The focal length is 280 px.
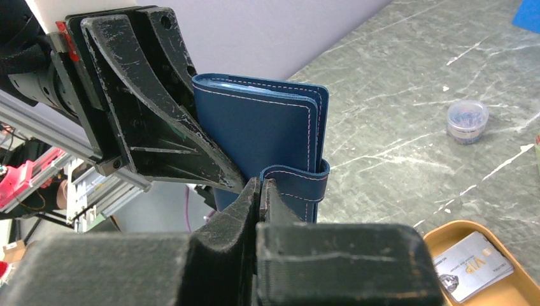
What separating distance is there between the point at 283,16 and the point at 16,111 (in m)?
0.611

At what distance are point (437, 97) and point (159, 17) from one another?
56.3cm

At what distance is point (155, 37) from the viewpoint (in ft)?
0.534

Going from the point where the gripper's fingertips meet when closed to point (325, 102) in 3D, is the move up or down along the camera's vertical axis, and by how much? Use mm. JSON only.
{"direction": "up", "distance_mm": 43}

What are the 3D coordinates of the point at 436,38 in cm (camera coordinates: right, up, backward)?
(37.5, 26.2, -63.6)

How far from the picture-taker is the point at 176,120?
0.521 ft

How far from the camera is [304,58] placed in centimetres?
78.6

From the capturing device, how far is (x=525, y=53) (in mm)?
527

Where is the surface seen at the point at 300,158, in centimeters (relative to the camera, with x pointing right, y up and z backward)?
(1.4, -0.4, -14.6)

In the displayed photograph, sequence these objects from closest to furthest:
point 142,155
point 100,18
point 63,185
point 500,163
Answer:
point 100,18, point 142,155, point 500,163, point 63,185

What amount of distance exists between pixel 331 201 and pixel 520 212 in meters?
0.290

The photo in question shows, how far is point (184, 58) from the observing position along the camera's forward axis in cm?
17.8

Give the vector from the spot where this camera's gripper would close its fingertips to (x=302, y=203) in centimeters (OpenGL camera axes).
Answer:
(2.1, -1.1, -1.1)

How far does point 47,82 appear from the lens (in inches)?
7.45

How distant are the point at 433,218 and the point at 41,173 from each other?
1.364 meters

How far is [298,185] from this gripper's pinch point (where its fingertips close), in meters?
0.019

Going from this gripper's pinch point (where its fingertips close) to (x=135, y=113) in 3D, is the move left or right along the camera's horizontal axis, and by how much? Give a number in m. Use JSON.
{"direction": "left", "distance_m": 0.082}

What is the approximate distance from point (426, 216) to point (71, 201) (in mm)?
1088

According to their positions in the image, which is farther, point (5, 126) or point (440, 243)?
point (5, 126)

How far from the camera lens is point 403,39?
2.218 feet

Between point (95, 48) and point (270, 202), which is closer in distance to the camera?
point (270, 202)

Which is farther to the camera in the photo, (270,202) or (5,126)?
(5,126)

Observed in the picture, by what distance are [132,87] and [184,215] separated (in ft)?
1.952

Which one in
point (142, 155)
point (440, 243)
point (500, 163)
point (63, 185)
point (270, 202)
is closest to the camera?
point (270, 202)

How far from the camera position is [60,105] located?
0.623 feet

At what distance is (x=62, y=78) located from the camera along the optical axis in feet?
0.508

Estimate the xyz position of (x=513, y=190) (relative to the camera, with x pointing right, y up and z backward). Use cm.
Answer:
(37.2, -6.0, -42.6)
